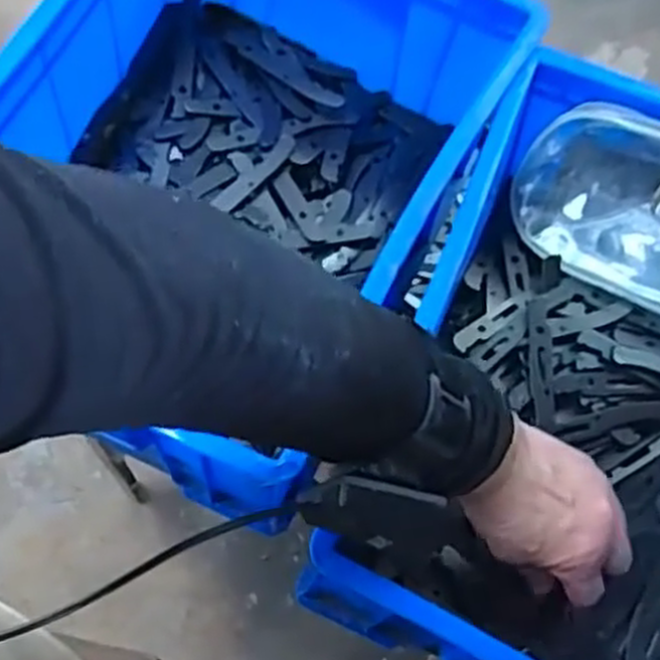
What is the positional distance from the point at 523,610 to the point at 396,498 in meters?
0.210

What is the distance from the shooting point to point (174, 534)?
1.159m

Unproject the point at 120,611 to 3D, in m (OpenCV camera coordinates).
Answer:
(-0.314, 0.421, 1.118)

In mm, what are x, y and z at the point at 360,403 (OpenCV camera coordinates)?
(13, 33, 330)

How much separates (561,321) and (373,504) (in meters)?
0.287

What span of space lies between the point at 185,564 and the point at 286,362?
95.3cm

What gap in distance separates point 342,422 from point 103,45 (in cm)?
41.9

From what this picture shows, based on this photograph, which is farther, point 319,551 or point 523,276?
point 523,276

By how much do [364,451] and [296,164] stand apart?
0.348 m

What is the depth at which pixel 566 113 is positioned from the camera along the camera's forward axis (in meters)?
0.600

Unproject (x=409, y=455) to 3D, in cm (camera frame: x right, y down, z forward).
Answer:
(3.8, 6.1, 37.1)

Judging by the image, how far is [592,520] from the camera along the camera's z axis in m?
0.432

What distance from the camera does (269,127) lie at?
66.3 centimetres

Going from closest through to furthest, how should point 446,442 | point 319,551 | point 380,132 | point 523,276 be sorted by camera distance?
point 446,442 → point 319,551 → point 523,276 → point 380,132

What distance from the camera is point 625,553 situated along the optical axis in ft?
1.483

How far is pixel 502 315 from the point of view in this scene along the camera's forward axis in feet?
1.924

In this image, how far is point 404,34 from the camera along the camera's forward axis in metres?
0.669

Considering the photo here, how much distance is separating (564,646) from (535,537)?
0.396ft

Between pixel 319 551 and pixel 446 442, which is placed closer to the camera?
pixel 446 442

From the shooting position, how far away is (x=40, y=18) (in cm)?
55.2

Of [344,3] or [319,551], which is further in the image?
[344,3]

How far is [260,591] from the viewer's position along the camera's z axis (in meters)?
1.139

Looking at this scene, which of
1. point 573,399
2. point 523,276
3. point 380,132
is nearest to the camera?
point 573,399
